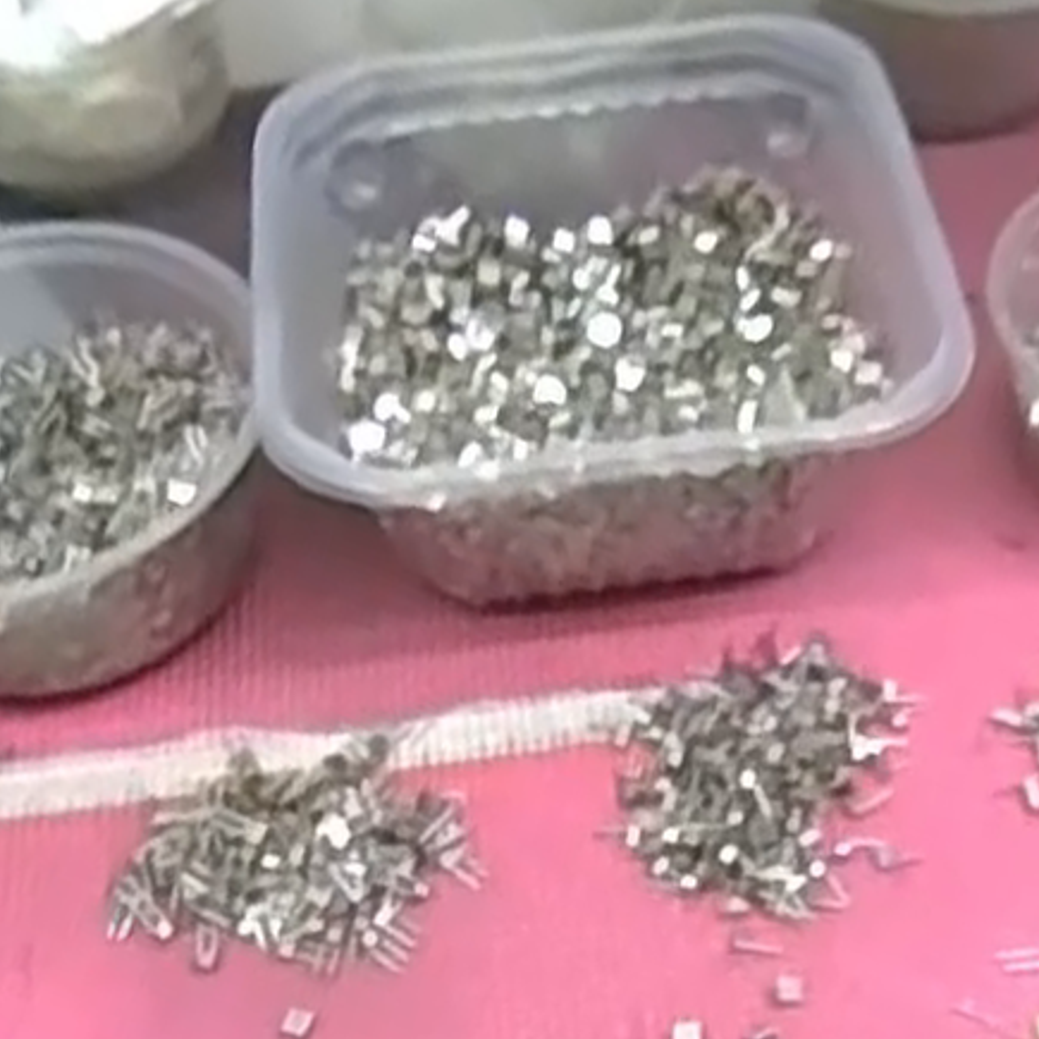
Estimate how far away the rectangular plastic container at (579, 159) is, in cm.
50.8
